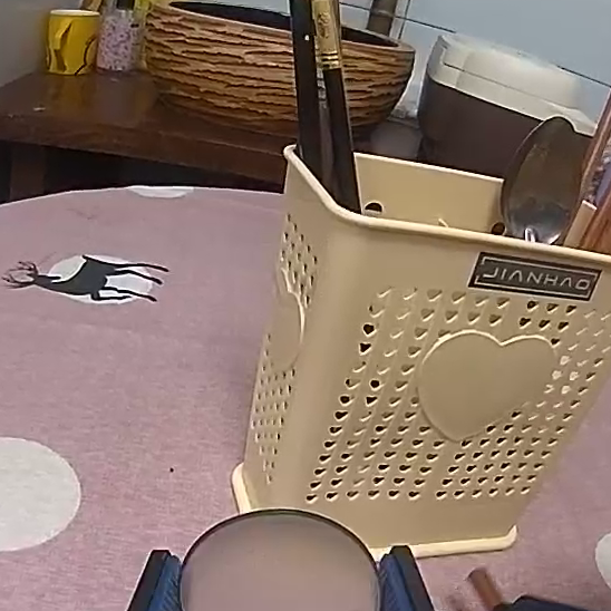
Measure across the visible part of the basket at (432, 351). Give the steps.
Physical size: about 16.6 cm
Edge pixels: (422, 554), (483, 176)
Size in pixels = sqrt((483 - 422)^2 + (554 - 176)^2) = 383 px
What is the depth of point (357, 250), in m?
0.194
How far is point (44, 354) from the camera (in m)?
0.365
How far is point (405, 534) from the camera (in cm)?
28.8
